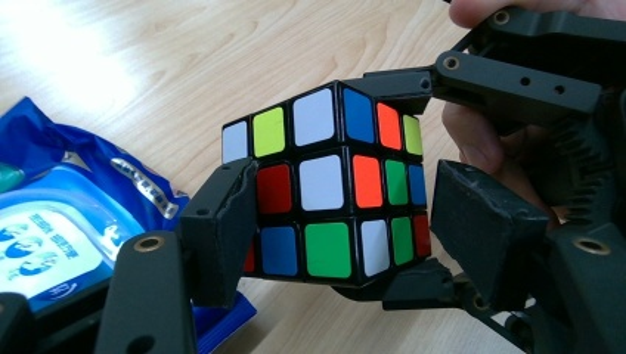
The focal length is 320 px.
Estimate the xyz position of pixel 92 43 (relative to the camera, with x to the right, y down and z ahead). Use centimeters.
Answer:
(-21.0, -12.7, 30.3)

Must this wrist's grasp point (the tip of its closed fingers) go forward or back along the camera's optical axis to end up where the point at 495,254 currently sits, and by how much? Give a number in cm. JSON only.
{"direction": "back", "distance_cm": 4.2}

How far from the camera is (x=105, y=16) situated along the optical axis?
32.7cm

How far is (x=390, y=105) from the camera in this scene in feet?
0.402

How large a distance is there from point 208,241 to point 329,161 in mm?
49

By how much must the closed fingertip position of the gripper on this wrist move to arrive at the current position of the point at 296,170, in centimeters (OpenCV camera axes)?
(-1.6, -0.4, 0.1)

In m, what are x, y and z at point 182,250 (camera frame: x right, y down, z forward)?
(-0.028, 0.016, 0.069)

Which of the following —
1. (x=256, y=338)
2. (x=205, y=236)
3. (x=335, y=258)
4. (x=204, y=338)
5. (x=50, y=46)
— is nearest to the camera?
(x=205, y=236)

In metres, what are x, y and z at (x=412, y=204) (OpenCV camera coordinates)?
(0.038, 0.010, 0.123)

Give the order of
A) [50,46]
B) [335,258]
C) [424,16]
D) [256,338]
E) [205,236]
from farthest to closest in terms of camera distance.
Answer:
[424,16]
[50,46]
[256,338]
[335,258]
[205,236]

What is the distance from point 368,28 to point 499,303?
347mm

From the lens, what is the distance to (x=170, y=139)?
251 millimetres

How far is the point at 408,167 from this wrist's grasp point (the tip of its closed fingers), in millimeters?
31

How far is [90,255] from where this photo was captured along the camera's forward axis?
0.528 ft

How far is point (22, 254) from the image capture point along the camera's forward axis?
0.511 ft

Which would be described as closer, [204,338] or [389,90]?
[389,90]

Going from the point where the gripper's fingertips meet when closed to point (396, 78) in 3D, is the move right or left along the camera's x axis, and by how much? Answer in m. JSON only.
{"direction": "right", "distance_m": 0.021}

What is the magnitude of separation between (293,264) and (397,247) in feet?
0.121

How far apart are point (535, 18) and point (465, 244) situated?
0.278ft

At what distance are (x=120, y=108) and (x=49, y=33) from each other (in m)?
0.132

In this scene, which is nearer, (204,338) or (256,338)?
(204,338)

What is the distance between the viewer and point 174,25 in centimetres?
33.0

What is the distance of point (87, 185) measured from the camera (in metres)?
0.197

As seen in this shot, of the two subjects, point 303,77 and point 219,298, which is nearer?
point 219,298

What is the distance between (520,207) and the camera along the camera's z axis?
68 millimetres

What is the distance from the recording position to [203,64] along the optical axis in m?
0.301

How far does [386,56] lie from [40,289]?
327mm
